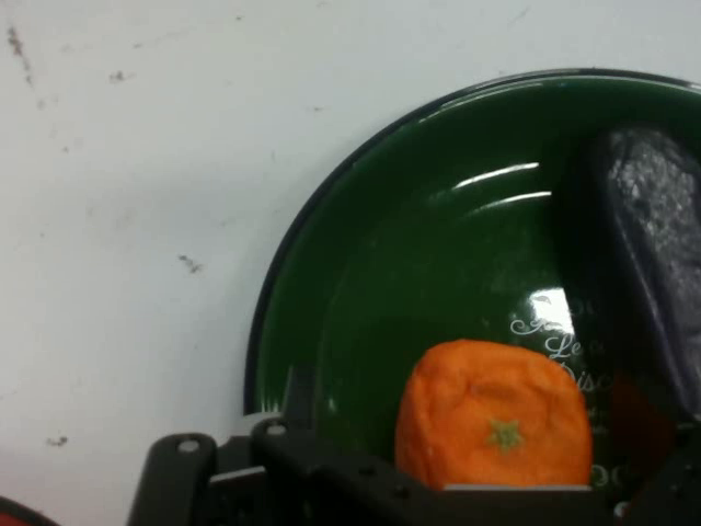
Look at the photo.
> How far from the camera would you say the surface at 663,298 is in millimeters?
203
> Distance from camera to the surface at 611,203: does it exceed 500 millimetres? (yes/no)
no
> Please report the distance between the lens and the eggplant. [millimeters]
210
